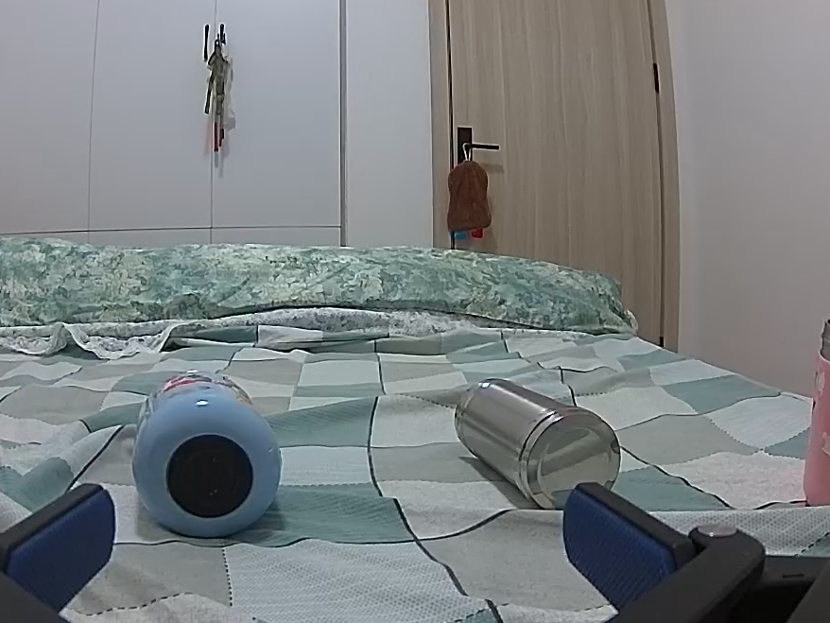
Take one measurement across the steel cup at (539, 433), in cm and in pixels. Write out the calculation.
Actual size ≈ 5.9 cm
Endpoints: (519, 491), (552, 399)
Size in pixels = √((552 − 519)² + (491 − 399)²) = 98 px
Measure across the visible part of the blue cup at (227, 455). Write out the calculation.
Actual size ≈ 7.9 cm
Endpoints: (133, 455), (280, 455)
Size in pixels = 280 − 133 = 147 px
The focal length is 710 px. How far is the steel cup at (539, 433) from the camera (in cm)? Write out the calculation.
Distance = focal length × actual size / size in pixels = 710 × 5.9 / 98 = 42.7 cm
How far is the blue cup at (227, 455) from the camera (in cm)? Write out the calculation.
Distance = focal length × actual size / size in pixels = 710 × 7.9 / 147 = 38.2 cm
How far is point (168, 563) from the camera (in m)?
0.318
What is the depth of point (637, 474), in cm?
44.8
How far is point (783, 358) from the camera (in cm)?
182.0
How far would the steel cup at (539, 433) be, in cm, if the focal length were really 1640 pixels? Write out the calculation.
Distance = focal length × actual size / size in pixels = 1640 × 5.9 / 98 = 98.7 cm
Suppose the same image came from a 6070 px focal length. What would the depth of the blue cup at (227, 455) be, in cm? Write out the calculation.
Distance = focal length × actual size / size in pixels = 6070 × 7.9 / 147 = 326.2 cm
